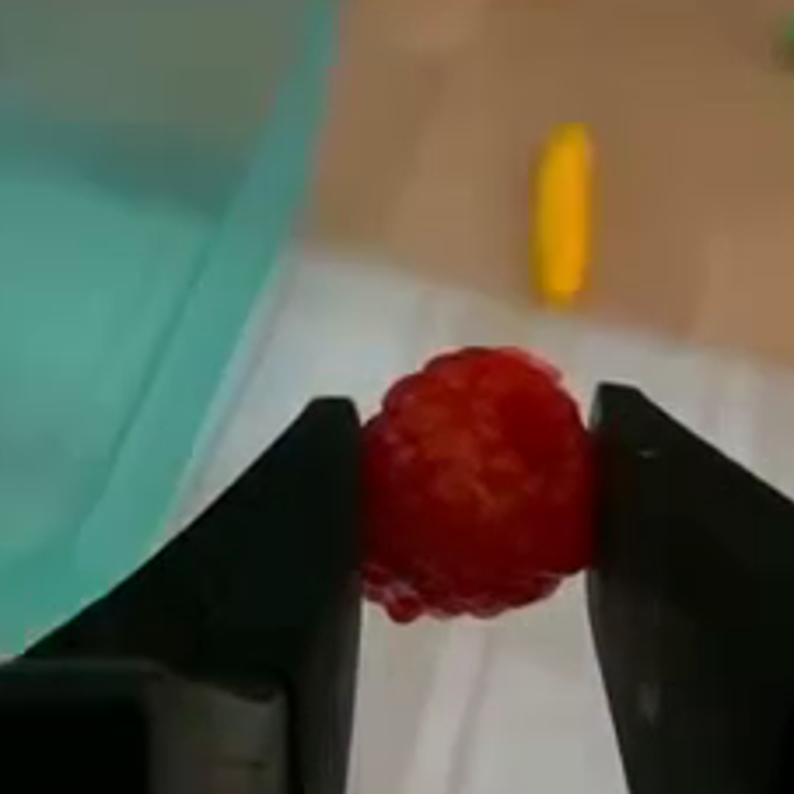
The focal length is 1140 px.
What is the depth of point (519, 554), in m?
0.09
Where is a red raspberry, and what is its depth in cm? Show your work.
Pixel: (473, 480)
Edge pixels: (475, 348), (475, 617)
Size in the image = 617 - 348 = 269 px
Real size: about 2.3 cm
Depth = focal length * real size / size in the image = 1140 * 2.3 / 269 = 9.7 cm
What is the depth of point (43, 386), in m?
0.30
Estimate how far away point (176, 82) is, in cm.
35.5
